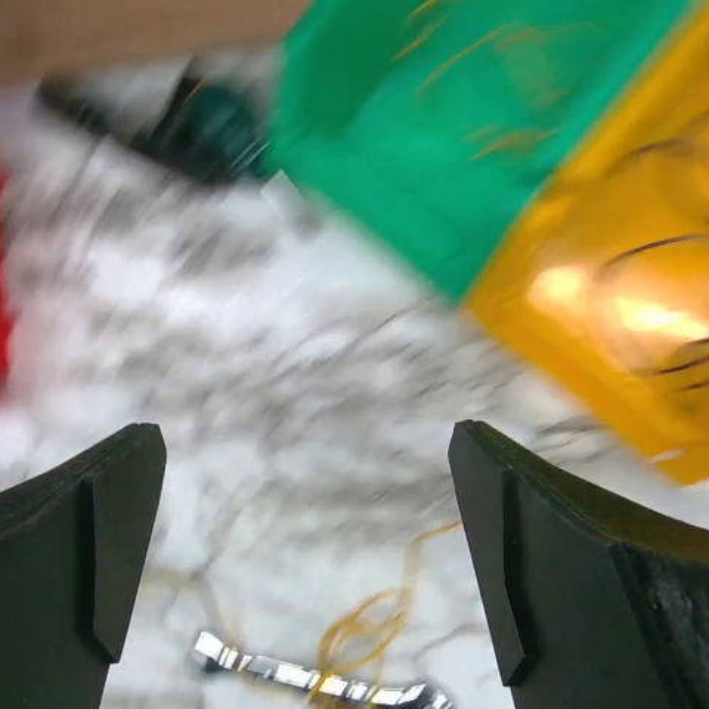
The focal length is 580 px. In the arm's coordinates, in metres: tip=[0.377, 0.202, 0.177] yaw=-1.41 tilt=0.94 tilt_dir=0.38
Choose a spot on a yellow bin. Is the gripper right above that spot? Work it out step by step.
Yellow bin: pixel (641, 281)
Spot straight below the gripper: (407, 406)
Error right in the image ~ 0.112 m
Error up in the image ~ 0.058 m
Image right, in the arm's axes = (cos(yaw), sin(yaw)) = (cos(-1.41), sin(-1.41)) = (0.160, -0.987)
Image up, in the arm's axes = (-sin(yaw), cos(yaw)) = (0.987, 0.160)
Move = error right * image right + error up * image up = 0.112 * (0.160, -0.987) + 0.058 * (0.987, 0.160) = (0.075, -0.101) m
New position = tip + move = (0.377, 0.202) + (0.075, -0.101) = (0.452, 0.101) m
Length of the move = sqrt(0.075**2 + (-0.101)**2) = 0.126 m
Lined up (within 0.02 m)? 0.126 >= 0.02, so no
